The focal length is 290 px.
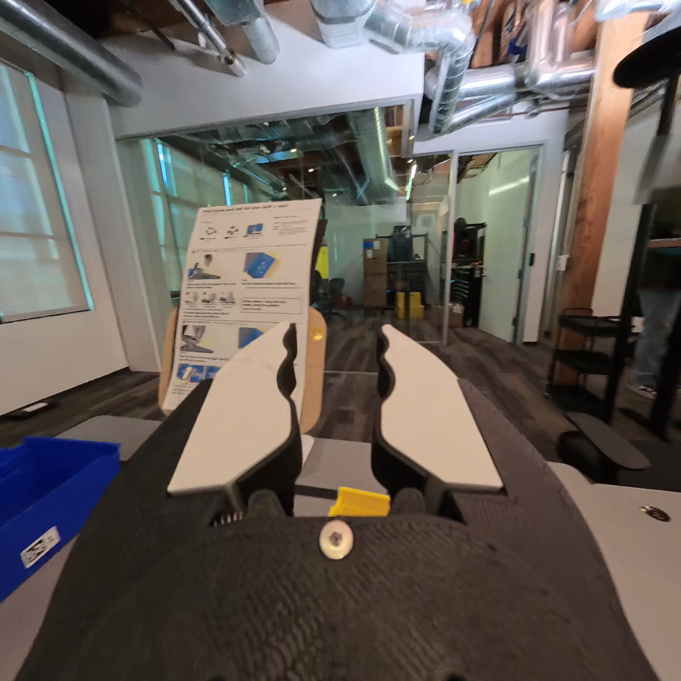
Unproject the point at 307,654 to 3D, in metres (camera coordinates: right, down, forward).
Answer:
(-0.004, 0.042, 0.038)

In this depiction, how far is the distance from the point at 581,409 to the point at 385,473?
2581mm

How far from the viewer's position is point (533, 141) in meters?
3.219

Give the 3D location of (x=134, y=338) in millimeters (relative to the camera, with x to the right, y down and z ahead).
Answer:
(-2308, -22, 3202)

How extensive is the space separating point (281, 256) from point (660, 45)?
173.7cm

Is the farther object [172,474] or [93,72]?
[93,72]

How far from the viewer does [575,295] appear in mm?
2379

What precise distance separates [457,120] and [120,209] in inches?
137.81

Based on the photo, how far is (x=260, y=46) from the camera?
2190 mm

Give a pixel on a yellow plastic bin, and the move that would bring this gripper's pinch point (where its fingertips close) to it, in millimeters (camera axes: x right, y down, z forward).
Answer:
[359,501], offset (28, 232, 256)

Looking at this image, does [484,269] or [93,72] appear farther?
[484,269]

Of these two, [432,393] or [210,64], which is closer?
[432,393]

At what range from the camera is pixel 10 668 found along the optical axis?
310 mm

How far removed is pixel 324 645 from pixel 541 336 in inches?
203.88

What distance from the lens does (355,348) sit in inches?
156.98

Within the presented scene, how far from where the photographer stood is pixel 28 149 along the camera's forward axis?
2.454m

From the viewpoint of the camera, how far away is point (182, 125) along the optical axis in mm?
2635

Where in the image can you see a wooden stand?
[314, 369]

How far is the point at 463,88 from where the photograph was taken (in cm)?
260.7
